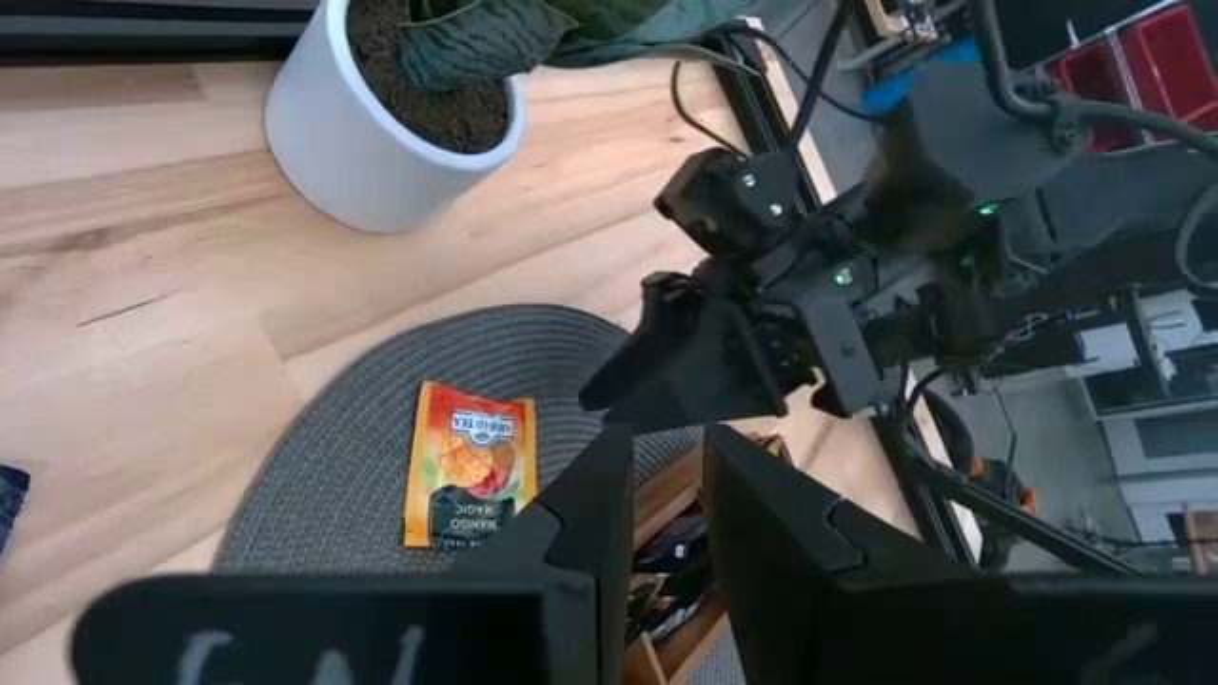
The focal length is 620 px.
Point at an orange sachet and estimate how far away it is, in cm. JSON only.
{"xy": [471, 482], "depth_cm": 29.5}
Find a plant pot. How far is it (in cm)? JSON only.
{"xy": [366, 170], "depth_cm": 25.7}
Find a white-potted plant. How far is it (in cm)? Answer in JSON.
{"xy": [394, 103], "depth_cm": 24.5}
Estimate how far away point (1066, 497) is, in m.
4.42
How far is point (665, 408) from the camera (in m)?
0.28
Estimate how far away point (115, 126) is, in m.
0.23
